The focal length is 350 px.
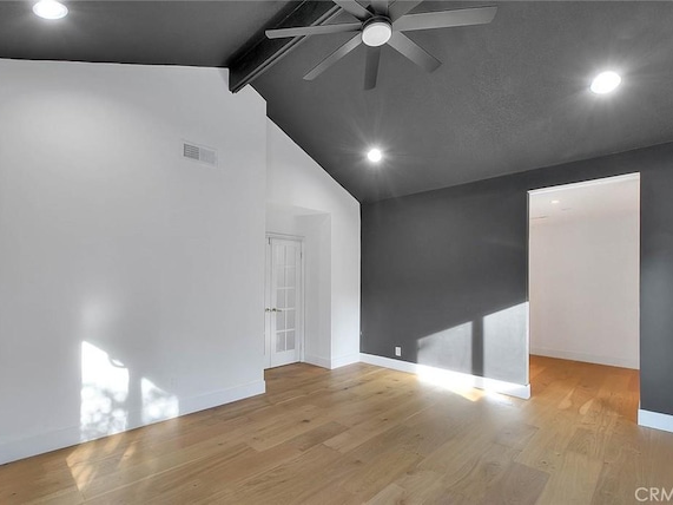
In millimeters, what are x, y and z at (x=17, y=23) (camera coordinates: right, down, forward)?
(-2157, -1549, 2423)

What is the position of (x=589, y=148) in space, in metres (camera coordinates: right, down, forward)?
(2.65, -1.09, 3.67)

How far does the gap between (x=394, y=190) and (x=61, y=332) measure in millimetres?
4331

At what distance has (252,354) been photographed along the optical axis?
420 centimetres

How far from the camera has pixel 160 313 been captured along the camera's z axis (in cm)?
349

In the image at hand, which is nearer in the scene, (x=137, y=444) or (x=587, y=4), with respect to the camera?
(x=587, y=4)

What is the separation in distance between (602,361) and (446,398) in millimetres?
3422

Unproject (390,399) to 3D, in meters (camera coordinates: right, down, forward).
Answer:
(0.64, 1.71, 4.13)

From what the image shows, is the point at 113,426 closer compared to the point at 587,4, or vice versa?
the point at 587,4

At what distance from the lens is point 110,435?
316 centimetres

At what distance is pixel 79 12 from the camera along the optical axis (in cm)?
250

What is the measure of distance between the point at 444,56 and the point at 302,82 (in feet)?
5.22

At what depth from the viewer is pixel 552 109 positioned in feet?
10.9

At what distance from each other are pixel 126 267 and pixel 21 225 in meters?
0.80

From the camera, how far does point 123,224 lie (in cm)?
329

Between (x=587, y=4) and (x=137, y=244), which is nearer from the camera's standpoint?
(x=587, y=4)

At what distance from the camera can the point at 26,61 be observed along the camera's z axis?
285 centimetres

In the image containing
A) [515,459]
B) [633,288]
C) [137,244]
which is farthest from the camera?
[633,288]

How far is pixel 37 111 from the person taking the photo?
2.88m

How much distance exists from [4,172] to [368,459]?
3568mm

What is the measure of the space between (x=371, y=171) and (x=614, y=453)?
4.03 meters

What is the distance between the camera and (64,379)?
9.71 ft

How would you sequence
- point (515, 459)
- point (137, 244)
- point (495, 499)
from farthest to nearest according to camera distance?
1. point (137, 244)
2. point (515, 459)
3. point (495, 499)
